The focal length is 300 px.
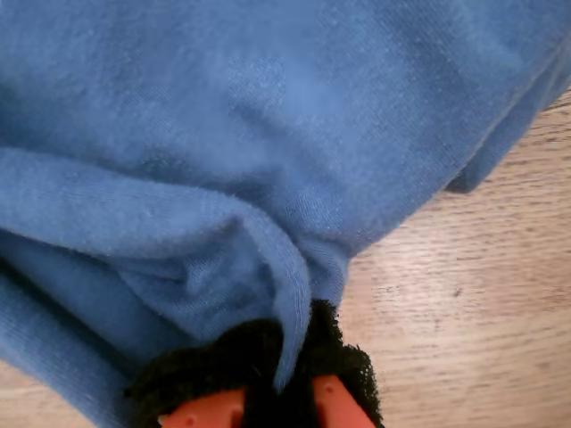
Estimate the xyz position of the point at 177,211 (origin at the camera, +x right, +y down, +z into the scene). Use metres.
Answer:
(-0.025, 0.000, 0.091)

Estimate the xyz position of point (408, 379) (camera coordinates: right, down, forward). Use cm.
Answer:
(6.7, 7.5, 13.8)

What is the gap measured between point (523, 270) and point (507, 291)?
0.41 inches

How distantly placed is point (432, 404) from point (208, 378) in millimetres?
124

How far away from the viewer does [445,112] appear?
8.5 centimetres

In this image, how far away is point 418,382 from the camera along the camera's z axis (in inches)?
5.43

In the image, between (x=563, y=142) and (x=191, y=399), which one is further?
(x=563, y=142)

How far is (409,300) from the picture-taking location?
128 mm

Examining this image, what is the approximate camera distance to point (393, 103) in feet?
0.28

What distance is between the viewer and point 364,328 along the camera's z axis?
0.13 m

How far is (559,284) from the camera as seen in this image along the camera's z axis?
124mm

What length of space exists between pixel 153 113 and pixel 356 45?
0.200 ft

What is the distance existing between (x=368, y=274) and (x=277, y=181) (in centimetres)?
6.2

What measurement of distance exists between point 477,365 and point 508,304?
0.103 feet

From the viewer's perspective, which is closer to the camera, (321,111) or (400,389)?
(321,111)

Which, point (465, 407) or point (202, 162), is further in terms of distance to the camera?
point (465, 407)

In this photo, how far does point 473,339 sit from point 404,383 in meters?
0.04

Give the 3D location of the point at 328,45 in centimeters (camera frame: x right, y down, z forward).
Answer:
(1.9, -4.6, 8.3)

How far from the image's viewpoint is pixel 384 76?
0.08 meters

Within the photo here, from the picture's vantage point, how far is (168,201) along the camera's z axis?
0.09m

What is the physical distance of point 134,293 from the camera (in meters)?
0.11
